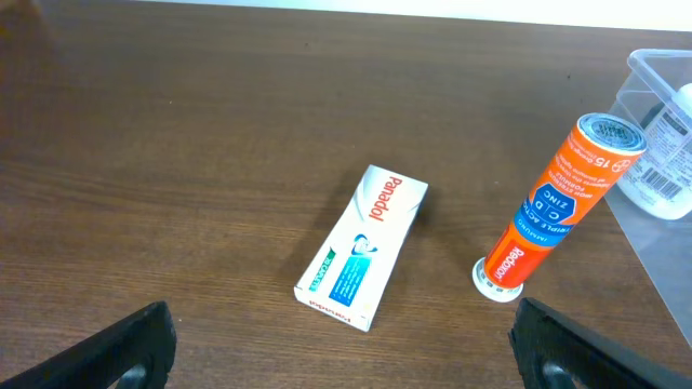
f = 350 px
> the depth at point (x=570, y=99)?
About 41.2 centimetres from the camera.
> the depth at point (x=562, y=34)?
About 53.4 centimetres from the camera.
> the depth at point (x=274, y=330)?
About 22.4 centimetres from the camera.
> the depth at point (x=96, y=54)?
About 44.9 centimetres from the camera.
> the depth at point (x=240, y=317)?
About 22.9 centimetres from the camera.
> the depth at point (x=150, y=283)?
About 24.2 centimetres from the camera.
